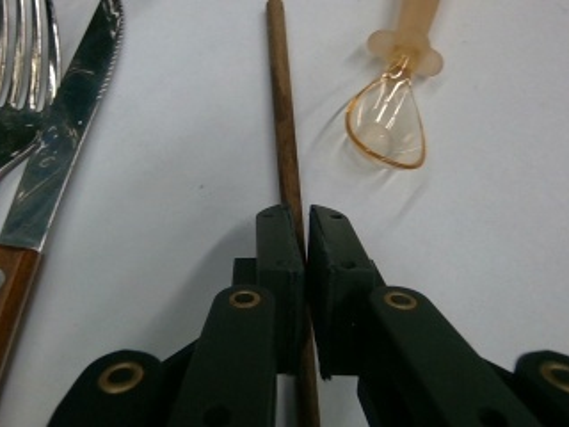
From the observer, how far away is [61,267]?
0.106m

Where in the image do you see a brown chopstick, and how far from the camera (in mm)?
[283,125], 128 mm

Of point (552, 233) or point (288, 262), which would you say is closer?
point (288, 262)

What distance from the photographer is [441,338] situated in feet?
0.200

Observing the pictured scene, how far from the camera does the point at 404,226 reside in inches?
4.81

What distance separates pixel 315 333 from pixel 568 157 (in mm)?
115

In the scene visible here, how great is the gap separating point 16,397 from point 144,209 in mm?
59

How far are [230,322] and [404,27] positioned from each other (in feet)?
0.409

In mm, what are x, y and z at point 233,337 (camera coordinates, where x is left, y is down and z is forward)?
(8, 19, 60)

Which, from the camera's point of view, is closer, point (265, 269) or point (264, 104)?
point (265, 269)

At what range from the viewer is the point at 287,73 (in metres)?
0.136

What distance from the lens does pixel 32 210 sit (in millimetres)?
107

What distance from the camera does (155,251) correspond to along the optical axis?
0.364 feet

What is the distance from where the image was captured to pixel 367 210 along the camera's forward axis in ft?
0.403

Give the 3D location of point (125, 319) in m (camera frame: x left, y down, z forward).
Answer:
(0.044, 0.029, 0.103)

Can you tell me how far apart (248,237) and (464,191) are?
7.3cm

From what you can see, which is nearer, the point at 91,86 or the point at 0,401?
the point at 0,401

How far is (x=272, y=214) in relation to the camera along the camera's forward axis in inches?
3.74
